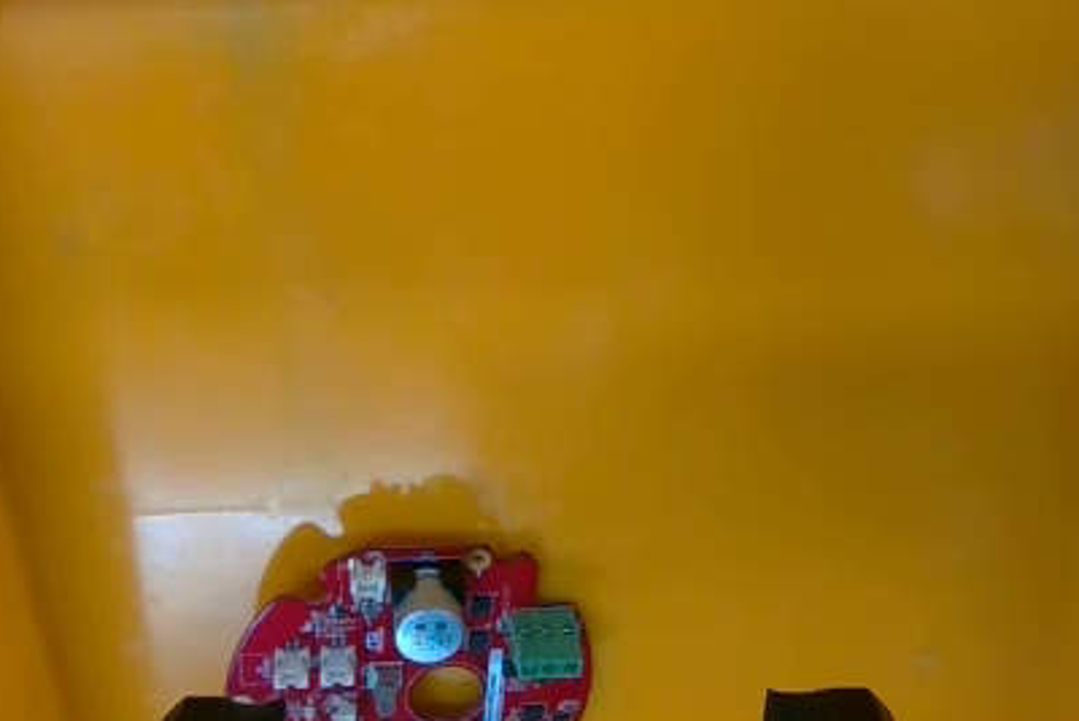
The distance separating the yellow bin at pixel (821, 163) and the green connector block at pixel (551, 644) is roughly 0.133 meters.
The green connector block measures 0.017 meters across.
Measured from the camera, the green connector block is 0.259 meters away.
